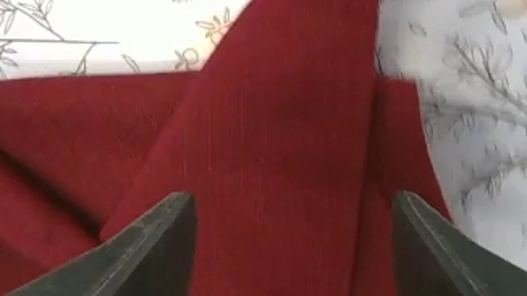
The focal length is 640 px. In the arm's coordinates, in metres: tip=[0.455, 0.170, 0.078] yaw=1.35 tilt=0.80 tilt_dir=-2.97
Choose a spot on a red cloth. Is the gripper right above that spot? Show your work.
Red cloth: pixel (291, 143)
Where the gripper would land: (362, 161)
Offset right in the image ≈ -0.023 m
Offset up in the image ≈ 0.005 m
Image right, in the arm's axes = (cos(yaw), sin(yaw)) = (cos(1.35), sin(1.35)) = (0.219, 0.976)
Image up, in the arm's axes = (-sin(yaw), cos(yaw)) = (-0.976, 0.219)
Move = offset right · image right + offset up · image up = -0.023 · (0.219, 0.976) + 0.005 · (-0.976, 0.219) = (-0.010, -0.021) m
Target = tip + move = (0.455, 0.170) + (-0.010, -0.021) = (0.445, 0.149) m
Distance to move = √((-0.010)² + (-0.021)²) = 0.023 m
Lined up (within 0.02 m)? 0.023 ≥ 0.02, so no
